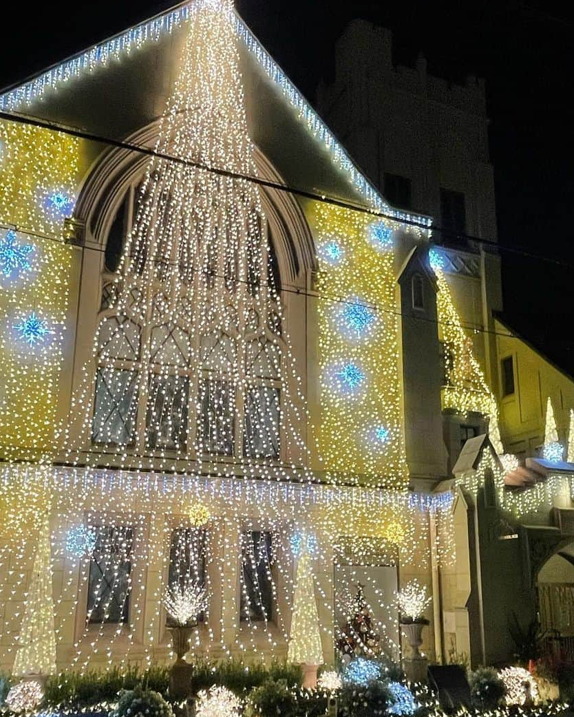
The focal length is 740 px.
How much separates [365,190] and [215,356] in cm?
654

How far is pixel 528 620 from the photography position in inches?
663

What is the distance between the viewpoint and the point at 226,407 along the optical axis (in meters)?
17.5

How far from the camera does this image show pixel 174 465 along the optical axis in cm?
1618

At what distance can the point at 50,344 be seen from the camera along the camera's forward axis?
15839 mm

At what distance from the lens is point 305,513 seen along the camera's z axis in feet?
55.8

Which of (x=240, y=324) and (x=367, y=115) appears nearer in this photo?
(x=240, y=324)

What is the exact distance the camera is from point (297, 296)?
61.8 ft

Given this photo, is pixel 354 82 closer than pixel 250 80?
No

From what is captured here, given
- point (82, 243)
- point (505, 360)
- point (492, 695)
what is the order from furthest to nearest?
1. point (505, 360)
2. point (82, 243)
3. point (492, 695)

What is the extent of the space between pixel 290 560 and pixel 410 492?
351 cm

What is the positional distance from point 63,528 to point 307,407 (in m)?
6.33

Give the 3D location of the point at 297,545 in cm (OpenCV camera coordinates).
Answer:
(25, 432, 1686)

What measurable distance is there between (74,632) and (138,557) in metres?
1.96

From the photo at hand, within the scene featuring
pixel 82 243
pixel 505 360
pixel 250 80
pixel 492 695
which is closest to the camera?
pixel 492 695

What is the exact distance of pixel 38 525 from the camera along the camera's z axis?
576 inches

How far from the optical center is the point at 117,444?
16.1 metres

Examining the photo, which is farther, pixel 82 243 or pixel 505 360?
pixel 505 360

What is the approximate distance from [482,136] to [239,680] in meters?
23.4

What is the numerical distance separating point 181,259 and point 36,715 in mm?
10687

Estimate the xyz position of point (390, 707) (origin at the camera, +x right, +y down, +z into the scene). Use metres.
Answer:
(1.64, 5.52, 11.47)

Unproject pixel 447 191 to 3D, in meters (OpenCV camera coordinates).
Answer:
(6.20, -6.45, 28.64)

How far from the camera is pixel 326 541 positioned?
17039 millimetres
